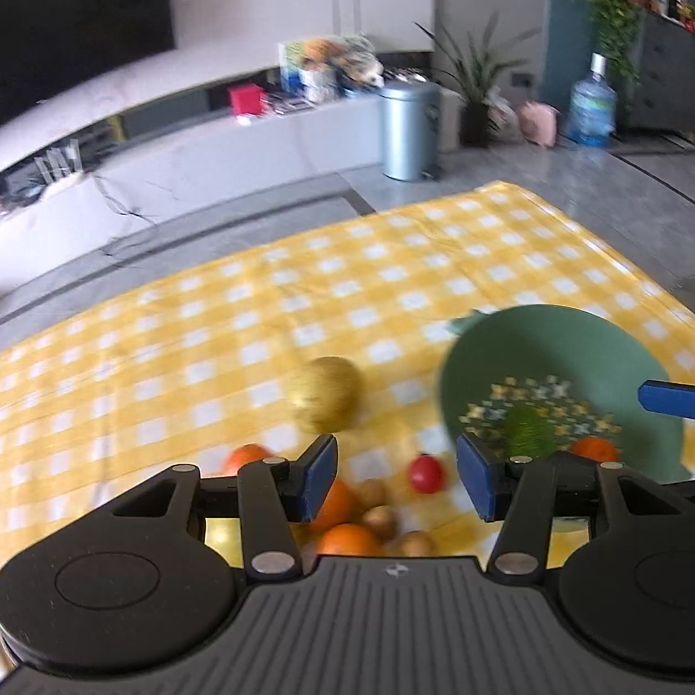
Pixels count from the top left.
> To spot the green plate at (540, 340) near the beginning of an edge-to-edge sweep of the photo, should the sweep begin at the right or left edge?
right
> Mirror this picture across its horizontal midline: is the green plate at (540, 340) now left or right of centre?
right
